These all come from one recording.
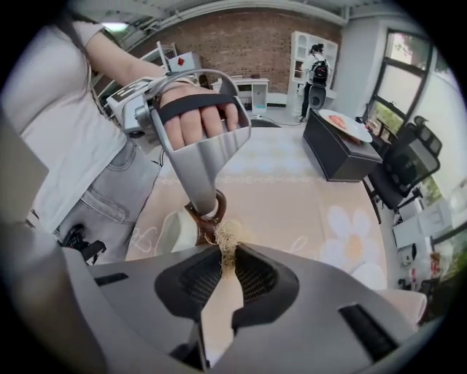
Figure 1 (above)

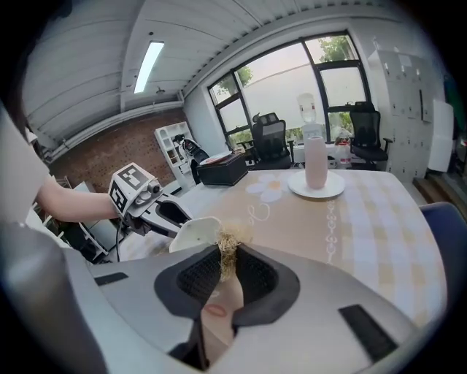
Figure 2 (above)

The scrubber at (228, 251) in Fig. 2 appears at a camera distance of 10 cm.
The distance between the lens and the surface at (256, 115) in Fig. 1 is 217 cm.
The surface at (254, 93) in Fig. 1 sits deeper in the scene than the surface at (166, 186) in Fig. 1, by 172 cm.
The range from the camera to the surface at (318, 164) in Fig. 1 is 25 cm.
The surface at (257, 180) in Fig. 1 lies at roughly 25 cm from the camera.
